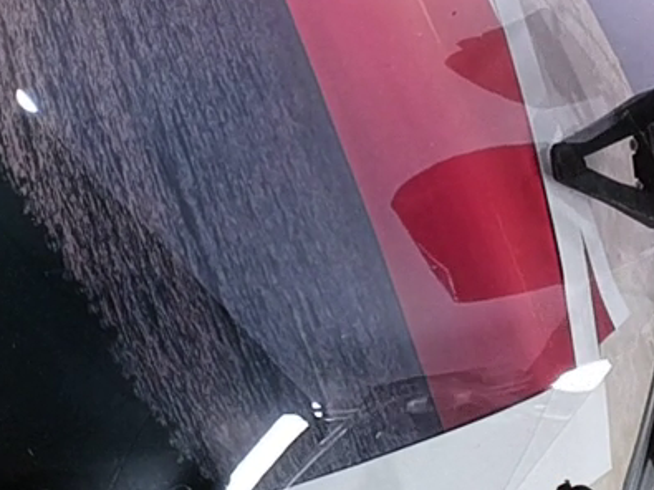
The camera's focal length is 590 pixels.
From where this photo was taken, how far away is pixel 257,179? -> 6 inches
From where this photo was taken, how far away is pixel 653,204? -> 9 inches
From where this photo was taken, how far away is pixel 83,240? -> 4 inches
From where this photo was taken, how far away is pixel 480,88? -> 9 inches
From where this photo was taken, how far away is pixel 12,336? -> 4 inches
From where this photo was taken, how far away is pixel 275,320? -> 6 inches
